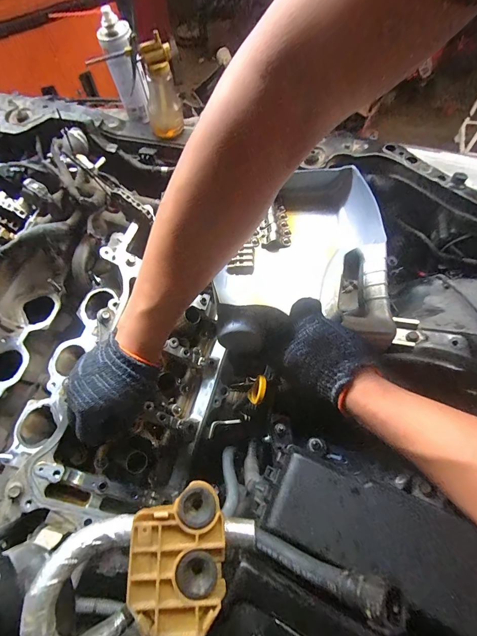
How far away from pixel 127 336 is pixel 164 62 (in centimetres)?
54.6

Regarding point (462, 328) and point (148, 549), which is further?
point (462, 328)

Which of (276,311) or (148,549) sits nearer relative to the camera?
(148,549)

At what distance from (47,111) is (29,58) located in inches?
37.40

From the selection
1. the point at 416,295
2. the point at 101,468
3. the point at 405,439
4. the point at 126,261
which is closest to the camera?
the point at 405,439

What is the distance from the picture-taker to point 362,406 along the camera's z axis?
273 millimetres

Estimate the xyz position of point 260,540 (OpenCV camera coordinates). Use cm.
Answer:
(1.5, 16.1, 20.4)

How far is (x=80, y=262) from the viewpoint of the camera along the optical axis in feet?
1.686

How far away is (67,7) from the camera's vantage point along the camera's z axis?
109.9 centimetres

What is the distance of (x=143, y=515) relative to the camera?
187 millimetres

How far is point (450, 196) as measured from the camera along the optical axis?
0.566 metres

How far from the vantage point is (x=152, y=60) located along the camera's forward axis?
57.3 centimetres

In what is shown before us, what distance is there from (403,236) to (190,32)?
244.5cm

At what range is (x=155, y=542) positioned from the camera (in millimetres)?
182

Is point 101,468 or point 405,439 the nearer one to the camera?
point 405,439

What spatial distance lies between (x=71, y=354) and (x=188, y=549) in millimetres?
382

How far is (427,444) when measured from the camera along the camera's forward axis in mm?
238

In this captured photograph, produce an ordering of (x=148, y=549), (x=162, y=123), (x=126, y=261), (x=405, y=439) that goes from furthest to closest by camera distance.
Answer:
1. (x=162, y=123)
2. (x=126, y=261)
3. (x=405, y=439)
4. (x=148, y=549)

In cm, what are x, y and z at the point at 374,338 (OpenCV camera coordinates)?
(13.3, 2.3, 30.9)

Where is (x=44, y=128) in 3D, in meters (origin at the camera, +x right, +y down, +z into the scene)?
(-0.430, -0.411, 0.674)

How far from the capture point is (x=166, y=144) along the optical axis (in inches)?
26.54

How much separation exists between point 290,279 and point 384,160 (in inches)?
11.07

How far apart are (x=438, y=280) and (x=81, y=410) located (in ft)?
2.091
